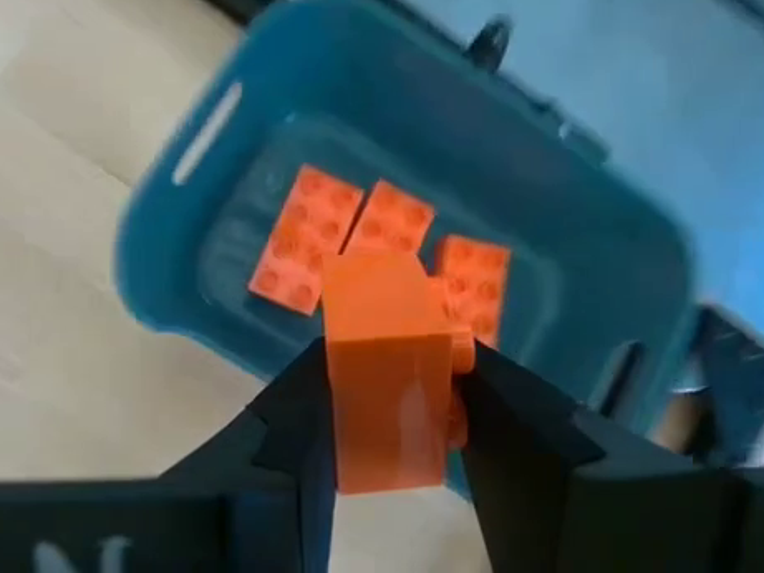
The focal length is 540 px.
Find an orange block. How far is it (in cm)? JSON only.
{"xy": [385, 375], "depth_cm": 8.6}
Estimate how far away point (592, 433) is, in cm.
6.6
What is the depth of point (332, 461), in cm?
7.9
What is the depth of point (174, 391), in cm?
25.9
